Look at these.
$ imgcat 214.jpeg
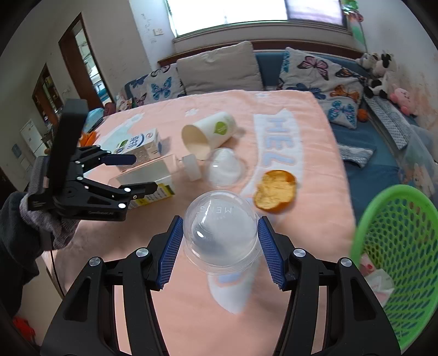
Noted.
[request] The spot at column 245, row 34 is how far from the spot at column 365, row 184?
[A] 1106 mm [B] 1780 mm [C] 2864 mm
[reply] [B] 1780 mm
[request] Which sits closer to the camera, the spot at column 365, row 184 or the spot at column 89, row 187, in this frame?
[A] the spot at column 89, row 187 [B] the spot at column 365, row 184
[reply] [A] the spot at column 89, row 187
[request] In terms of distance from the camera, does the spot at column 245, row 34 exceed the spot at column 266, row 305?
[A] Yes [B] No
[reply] [A] Yes
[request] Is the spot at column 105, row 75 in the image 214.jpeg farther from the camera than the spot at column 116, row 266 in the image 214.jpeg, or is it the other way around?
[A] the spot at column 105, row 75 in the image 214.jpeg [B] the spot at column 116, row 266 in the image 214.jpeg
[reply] [A] the spot at column 105, row 75 in the image 214.jpeg
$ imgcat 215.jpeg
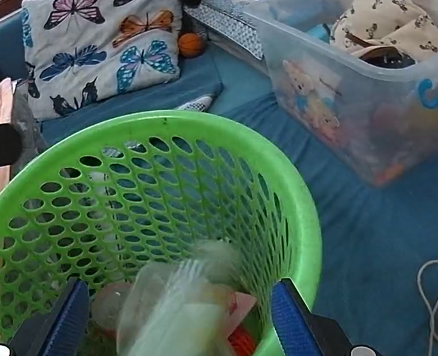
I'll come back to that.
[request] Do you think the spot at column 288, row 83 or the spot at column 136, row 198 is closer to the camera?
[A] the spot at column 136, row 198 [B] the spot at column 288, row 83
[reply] [A] the spot at column 136, row 198
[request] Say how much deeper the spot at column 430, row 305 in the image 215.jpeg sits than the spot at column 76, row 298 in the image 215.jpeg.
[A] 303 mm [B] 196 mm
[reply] [A] 303 mm
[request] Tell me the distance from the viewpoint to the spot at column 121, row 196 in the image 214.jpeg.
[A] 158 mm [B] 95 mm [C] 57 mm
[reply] [A] 158 mm
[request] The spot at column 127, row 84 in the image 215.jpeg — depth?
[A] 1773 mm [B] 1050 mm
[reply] [B] 1050 mm
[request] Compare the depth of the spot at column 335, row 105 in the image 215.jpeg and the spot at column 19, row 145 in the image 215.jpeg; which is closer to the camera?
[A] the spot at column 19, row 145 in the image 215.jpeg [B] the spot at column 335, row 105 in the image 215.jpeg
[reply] [A] the spot at column 19, row 145 in the image 215.jpeg
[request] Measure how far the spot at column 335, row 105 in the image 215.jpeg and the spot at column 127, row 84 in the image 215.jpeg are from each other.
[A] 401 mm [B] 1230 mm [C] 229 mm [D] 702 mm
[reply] [D] 702 mm
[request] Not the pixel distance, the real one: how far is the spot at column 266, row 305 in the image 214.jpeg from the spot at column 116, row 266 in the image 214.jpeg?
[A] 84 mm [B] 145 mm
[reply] [B] 145 mm
